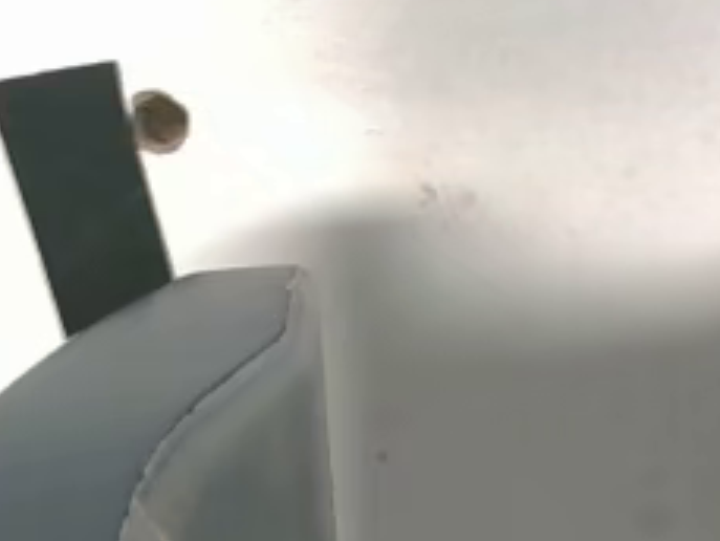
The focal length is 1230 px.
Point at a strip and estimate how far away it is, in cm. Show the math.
Position in the image: (83, 199)
Edge pixels: (25, 211), (146, 178)
Apparent span = sqrt((146 - 25)**2 + (211 - 178)**2) = 125 px
Actual span ~ 2.0 cm
Depth = focal length * actual span / apparent span = 1230 * 2.0 / 125 = 19.7 cm
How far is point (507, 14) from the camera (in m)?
0.167
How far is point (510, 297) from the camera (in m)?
0.186
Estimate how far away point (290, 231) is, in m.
0.184
